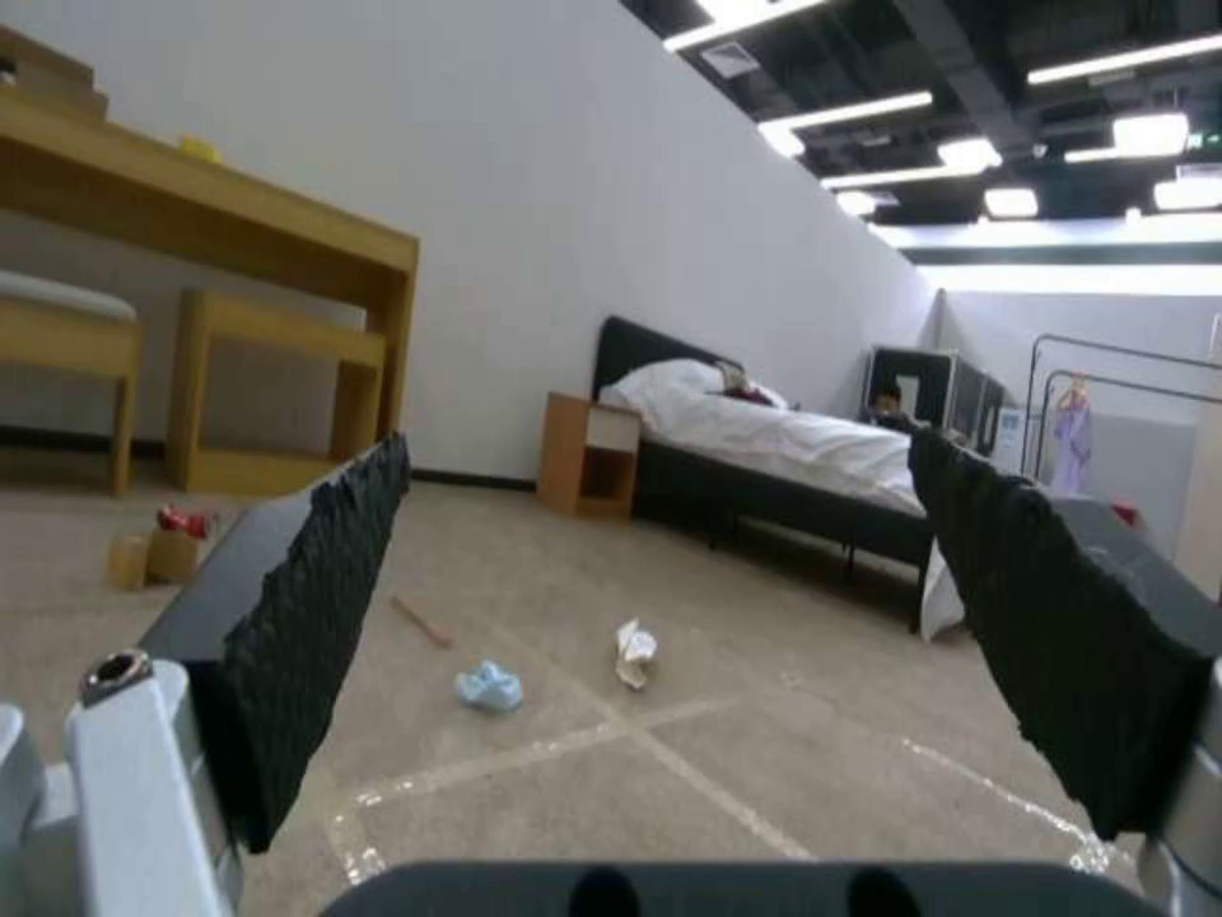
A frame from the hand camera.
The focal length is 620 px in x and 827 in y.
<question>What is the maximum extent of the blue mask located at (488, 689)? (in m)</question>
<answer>Approx. 0.12 m</answer>
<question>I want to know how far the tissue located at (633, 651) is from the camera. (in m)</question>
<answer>Approx. 1.34 m</answer>
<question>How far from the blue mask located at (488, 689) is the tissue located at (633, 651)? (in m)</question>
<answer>Approx. 0.37 m</answer>
